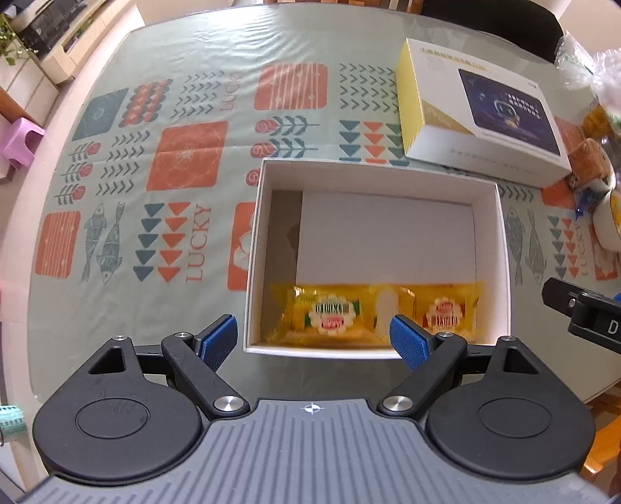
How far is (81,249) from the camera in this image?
299 mm

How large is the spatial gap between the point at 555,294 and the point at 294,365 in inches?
9.54

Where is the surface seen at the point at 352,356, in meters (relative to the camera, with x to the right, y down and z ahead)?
(0.030, 0.085, 0.219)

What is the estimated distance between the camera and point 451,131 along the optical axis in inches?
10.70

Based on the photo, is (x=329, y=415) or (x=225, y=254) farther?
(x=225, y=254)

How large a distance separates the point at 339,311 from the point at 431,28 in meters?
0.575

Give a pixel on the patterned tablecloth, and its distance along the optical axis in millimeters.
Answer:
(186,163), 331 millimeters

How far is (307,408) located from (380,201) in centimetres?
27.9

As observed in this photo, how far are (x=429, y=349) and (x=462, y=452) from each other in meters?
0.058

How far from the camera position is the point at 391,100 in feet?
1.192

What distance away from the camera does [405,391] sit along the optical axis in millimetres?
65

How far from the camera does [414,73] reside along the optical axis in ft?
0.958

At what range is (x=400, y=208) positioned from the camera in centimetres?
31.2

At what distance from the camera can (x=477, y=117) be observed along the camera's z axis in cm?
27.8

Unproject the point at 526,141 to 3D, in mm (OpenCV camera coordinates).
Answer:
(270, -138, 276)

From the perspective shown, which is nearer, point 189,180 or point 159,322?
point 159,322

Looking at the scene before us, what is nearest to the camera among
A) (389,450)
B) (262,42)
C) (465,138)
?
(389,450)

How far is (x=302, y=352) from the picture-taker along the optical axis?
8.66 inches
